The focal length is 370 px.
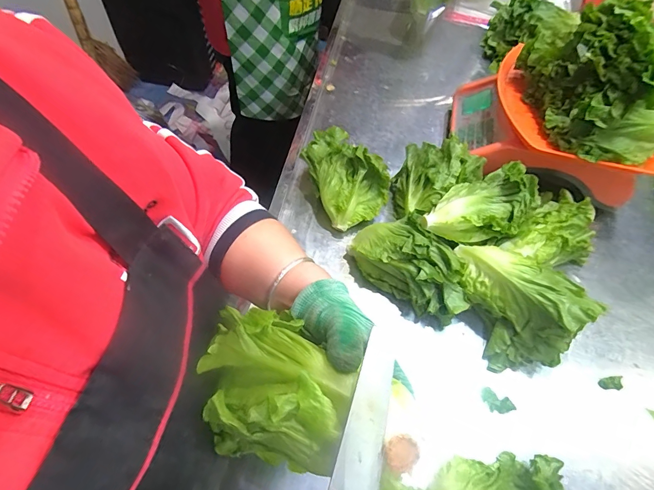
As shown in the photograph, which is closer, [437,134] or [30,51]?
[30,51]

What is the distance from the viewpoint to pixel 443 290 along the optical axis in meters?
0.479

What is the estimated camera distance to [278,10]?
932 millimetres

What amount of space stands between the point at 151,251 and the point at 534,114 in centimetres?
62.0

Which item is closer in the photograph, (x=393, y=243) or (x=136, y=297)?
(x=136, y=297)

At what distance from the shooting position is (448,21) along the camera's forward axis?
102.8cm

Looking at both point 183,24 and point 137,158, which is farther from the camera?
point 183,24

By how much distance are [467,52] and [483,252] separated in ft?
2.284

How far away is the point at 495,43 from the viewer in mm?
907

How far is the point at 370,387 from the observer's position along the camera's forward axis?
209 millimetres

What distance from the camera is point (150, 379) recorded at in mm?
215

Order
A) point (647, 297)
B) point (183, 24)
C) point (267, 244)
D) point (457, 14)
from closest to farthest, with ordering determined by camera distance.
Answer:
1. point (267, 244)
2. point (647, 297)
3. point (457, 14)
4. point (183, 24)

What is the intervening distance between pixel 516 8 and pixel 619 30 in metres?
0.447

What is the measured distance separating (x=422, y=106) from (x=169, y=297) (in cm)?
71.8

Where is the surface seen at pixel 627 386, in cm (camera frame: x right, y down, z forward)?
(38.9, 18.3, 48.1)

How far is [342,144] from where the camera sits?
0.585 m

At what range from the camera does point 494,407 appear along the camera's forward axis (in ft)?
1.493

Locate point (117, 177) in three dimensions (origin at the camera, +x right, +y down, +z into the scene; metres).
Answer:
(-0.121, -0.039, 0.216)

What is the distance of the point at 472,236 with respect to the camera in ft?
1.699

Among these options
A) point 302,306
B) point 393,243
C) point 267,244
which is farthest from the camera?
point 393,243

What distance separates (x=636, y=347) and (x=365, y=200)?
43.1cm

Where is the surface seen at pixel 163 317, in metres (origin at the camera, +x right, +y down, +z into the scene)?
(-0.103, 0.046, 0.234)

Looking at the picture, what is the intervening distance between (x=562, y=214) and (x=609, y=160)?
0.311ft
